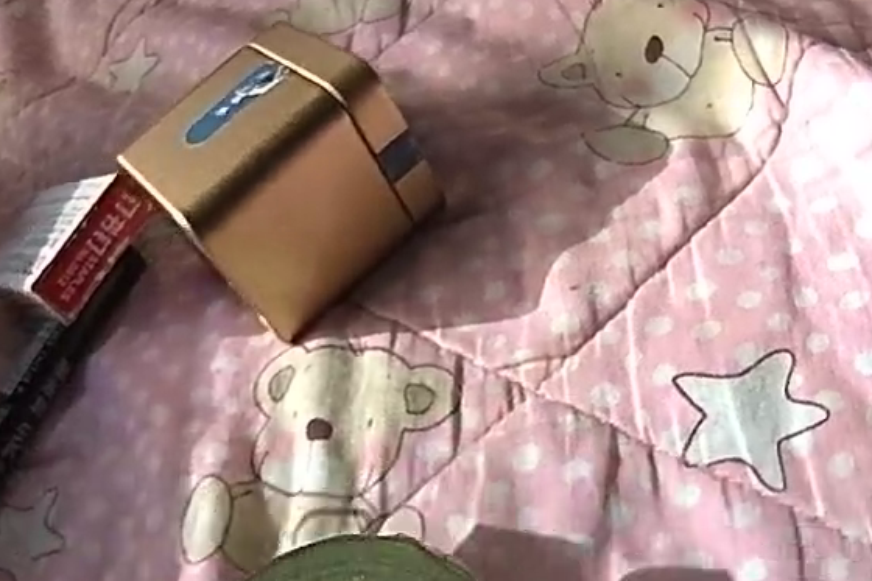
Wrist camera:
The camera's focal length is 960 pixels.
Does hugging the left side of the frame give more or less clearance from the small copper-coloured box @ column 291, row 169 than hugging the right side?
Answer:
Less.
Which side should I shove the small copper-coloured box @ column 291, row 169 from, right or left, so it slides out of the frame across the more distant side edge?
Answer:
Left.
